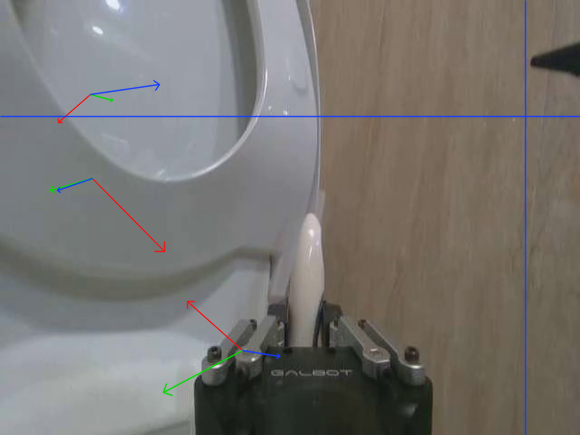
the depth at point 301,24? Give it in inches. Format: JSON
{"answer_in": 14.6}

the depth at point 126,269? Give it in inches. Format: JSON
{"answer_in": 9.9}

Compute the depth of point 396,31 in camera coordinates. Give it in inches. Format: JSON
{"answer_in": 25.4}

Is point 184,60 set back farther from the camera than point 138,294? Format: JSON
{"answer": true}

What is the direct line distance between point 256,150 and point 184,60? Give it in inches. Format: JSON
{"answer_in": 4.3}

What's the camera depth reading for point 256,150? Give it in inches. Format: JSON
{"answer_in": 11.6}

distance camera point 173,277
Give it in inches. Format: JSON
{"answer_in": 11.3}

